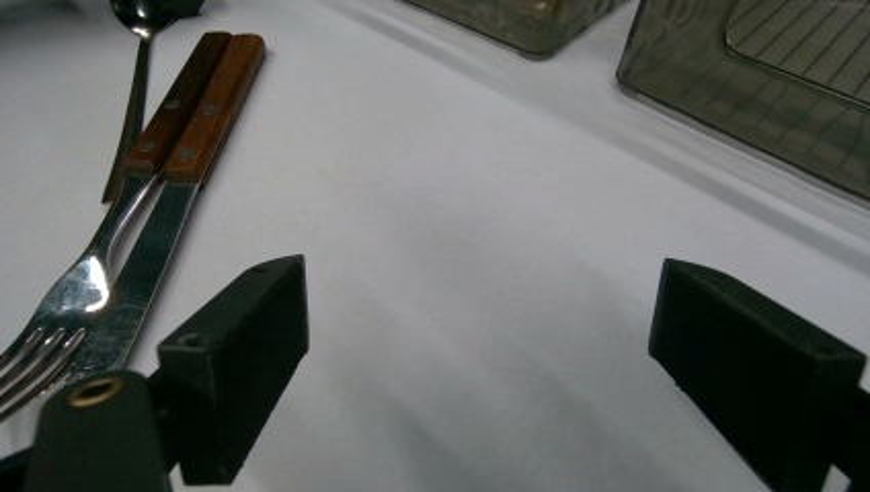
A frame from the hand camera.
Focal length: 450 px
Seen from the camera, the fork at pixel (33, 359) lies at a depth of 13.0 centimeters.
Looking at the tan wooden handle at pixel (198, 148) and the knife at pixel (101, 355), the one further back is the tan wooden handle.
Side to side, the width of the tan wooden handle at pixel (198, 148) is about 1.5 centimeters.
